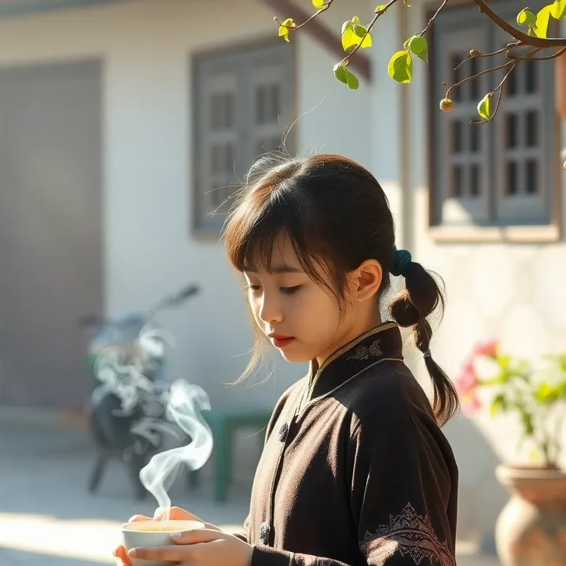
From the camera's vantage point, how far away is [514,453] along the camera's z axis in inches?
228

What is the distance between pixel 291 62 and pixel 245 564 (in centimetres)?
609

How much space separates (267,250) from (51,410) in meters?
8.28

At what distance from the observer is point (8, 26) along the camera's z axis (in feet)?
32.5

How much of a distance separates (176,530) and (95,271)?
7.95m

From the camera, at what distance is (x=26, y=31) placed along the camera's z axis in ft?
32.2

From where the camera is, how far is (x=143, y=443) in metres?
7.44

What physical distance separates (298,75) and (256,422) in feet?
6.25

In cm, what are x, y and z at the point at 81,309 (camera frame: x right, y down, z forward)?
(-143, 19, 967)

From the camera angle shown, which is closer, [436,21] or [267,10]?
[436,21]

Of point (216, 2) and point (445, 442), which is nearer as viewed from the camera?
point (445, 442)

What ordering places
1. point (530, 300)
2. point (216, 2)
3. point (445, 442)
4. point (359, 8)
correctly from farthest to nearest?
point (216, 2), point (359, 8), point (530, 300), point (445, 442)

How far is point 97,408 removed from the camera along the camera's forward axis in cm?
743

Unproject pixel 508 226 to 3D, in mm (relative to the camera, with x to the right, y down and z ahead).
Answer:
(971, -243, 5912)

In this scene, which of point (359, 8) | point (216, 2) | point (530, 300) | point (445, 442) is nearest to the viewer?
point (445, 442)

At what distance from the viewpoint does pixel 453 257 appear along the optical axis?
6.21 metres

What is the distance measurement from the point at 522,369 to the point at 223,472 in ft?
7.72

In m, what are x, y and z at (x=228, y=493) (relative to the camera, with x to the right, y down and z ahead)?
(-0.30, 1.16, 7.50)

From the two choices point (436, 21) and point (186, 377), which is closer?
point (436, 21)

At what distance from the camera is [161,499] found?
6.38ft

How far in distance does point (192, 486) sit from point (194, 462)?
566 centimetres

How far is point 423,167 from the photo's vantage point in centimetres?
639

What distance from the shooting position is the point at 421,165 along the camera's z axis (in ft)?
21.0
